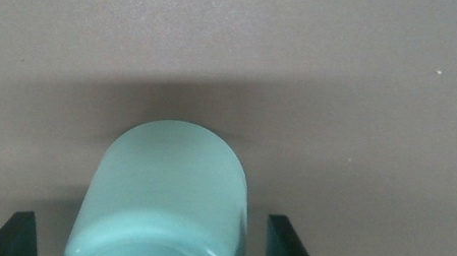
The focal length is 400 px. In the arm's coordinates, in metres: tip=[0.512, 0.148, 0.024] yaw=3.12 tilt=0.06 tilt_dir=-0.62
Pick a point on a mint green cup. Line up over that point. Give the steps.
Mint green cup: at (160, 233)
Spot straight below the gripper: (155, 224)
Error right in the image ≈ 0.008 m
Error up in the image ≈ 0.021 m, after correcting for the viewing angle (in raw pixels, the point is below the landing spot)
Image right, in the arm's axes = (cos(yaw), sin(yaw)) = (cos(3.12), sin(3.12)) = (-1.000, 0.022)
Image up, in the arm's axes = (-sin(yaw), cos(yaw)) = (-0.022, -1.000)
Move = error right × image right + error up × image up = 0.008 × (-1.000, 0.022) + 0.021 × (-0.022, -1.000) = (-0.008, -0.021) m
Target = tip + move = (0.512, 0.148) + (-0.008, -0.021) = (0.504, 0.127) m
Distance to move = √((-0.008)² + (-0.021)²) = 0.022 m
Lined up before the move (within 0.02 m)? 0.022 ≥ 0.02, so no
